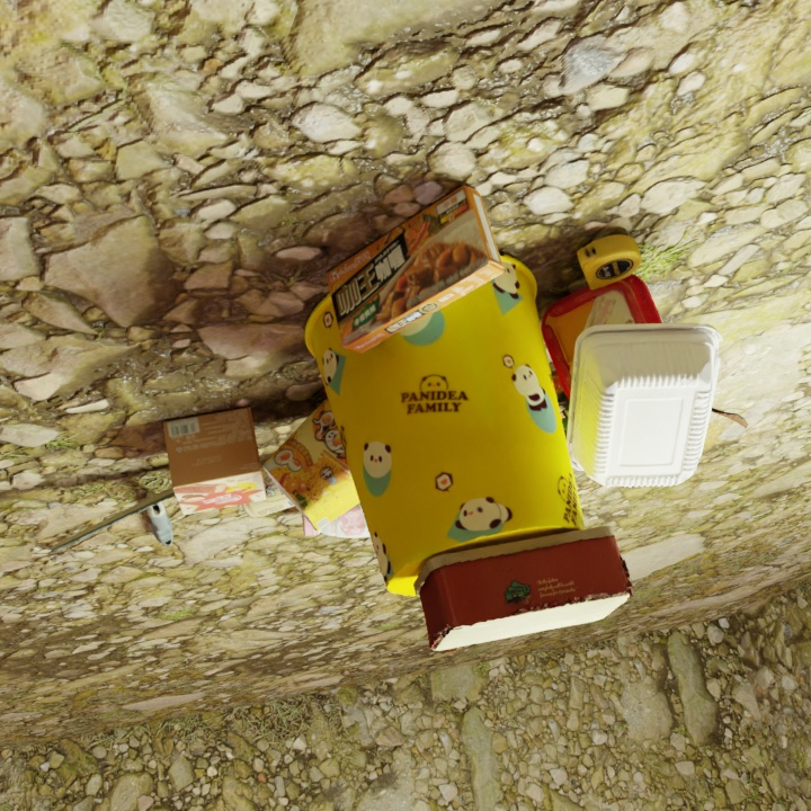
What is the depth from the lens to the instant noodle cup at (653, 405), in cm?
97.1
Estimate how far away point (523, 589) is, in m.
0.83
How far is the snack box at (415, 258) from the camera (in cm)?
84.4
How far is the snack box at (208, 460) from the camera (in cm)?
111.4
